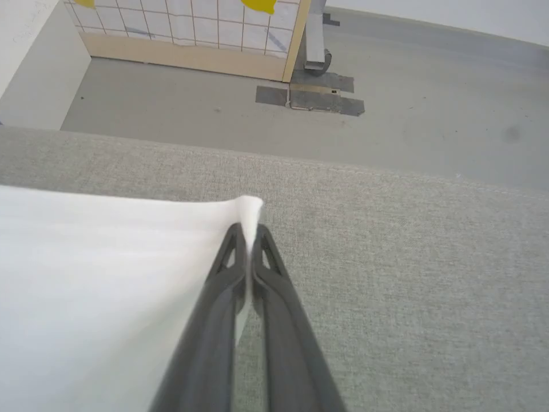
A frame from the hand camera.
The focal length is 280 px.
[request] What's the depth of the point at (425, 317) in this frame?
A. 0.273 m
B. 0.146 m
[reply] B
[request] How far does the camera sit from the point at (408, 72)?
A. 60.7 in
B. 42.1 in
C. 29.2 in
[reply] C
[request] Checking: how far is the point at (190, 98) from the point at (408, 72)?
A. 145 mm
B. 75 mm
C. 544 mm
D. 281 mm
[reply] C
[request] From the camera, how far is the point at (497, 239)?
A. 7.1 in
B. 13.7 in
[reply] A
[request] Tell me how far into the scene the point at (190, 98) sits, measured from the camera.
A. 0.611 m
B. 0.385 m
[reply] A
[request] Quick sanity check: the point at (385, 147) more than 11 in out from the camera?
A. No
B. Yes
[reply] B
